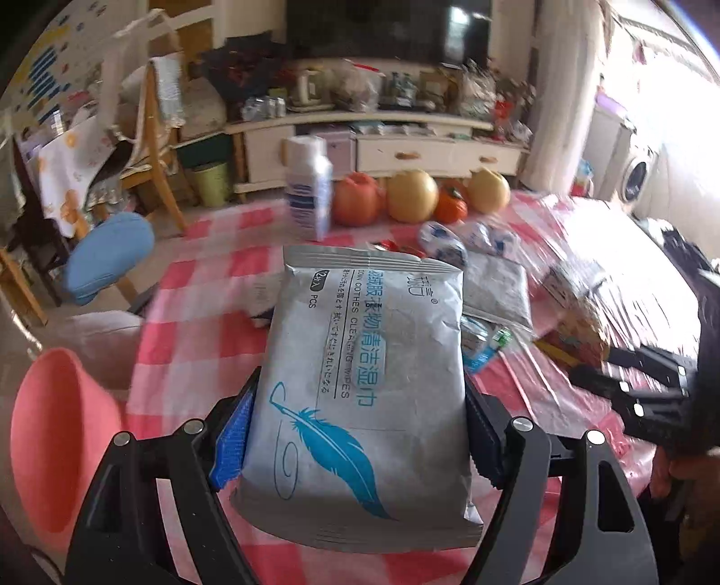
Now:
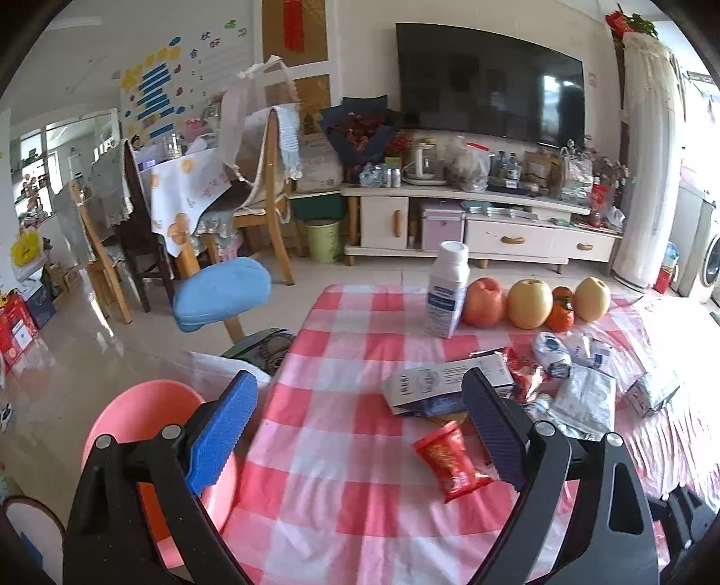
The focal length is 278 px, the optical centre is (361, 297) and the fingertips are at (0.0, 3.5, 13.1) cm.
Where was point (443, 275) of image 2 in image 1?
[297, 170]
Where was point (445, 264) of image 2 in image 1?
[298, 159]
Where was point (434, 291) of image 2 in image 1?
[292, 190]
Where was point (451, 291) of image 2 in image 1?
[309, 187]
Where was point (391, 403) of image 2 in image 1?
[250, 315]
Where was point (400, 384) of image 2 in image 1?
[255, 291]
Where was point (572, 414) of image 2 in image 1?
[472, 303]
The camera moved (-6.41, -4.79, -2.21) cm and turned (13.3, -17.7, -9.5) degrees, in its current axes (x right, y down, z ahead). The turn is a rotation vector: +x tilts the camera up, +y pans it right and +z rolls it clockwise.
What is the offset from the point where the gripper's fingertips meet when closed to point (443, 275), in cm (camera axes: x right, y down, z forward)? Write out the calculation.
Match in image 1: (297, 170)
Lens distortion: too large to triangulate
Depth: about 34.5 cm
Right of the camera: about 10.5 cm
Down from the camera: about -2.9 cm
From the fingertips = (right, down, depth) - fingertips = (10.5, -2.9, 34.5) - (0.0, 3.5, 13.1) = (10.5, -6.4, 21.4) cm
If I closed now, would that point be between the fingertips? no
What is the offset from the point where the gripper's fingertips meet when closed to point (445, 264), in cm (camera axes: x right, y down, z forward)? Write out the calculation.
Match in image 1: (298, 159)
Lens distortion: too large to triangulate
Depth: about 33.9 cm
Right of the camera: about 10.6 cm
Down from the camera: about -4.2 cm
From the fingertips = (right, down, depth) - fingertips = (10.6, -4.2, 33.9) - (0.0, 3.5, 13.1) = (10.6, -7.7, 20.8) cm
If I closed now, would that point be between the fingertips? no
